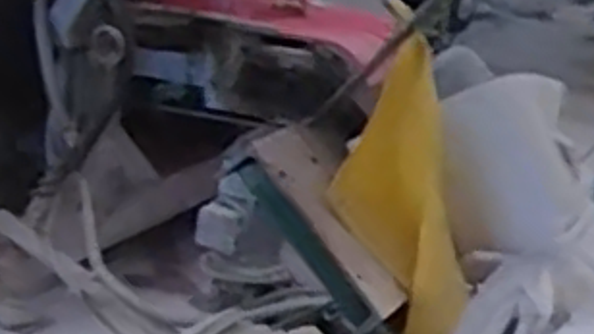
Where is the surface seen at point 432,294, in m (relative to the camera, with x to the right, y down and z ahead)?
(0.182, 0.171, 1.502)

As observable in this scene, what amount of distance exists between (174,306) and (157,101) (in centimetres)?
55.8

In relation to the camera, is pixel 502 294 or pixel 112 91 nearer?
pixel 502 294

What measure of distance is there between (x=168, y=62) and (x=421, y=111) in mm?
1369

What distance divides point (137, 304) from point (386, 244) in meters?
1.282

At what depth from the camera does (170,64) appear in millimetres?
2796

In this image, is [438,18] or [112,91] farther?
[112,91]

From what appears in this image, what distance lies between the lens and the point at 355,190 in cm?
153.9

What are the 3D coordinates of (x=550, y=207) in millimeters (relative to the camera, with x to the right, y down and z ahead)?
(341, 54, 1498)

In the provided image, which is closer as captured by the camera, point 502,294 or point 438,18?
point 502,294

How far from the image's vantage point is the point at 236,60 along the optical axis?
282.1 cm

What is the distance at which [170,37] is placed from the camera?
271.1 centimetres

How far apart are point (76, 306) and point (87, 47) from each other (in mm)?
632

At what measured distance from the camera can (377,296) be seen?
1490 mm

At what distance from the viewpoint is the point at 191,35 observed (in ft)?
8.815

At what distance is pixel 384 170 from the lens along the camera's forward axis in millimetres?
1531

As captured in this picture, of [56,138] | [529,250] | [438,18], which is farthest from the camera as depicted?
[56,138]

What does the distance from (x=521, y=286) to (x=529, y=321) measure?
4.7 cm

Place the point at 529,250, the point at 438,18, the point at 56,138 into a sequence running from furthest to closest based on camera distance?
the point at 56,138
the point at 438,18
the point at 529,250

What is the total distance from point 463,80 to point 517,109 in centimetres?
13.0

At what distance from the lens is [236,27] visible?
2.731 metres

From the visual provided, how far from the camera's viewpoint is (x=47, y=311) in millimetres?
2875

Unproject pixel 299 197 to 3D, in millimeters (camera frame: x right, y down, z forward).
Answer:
(4, 40, 1473)
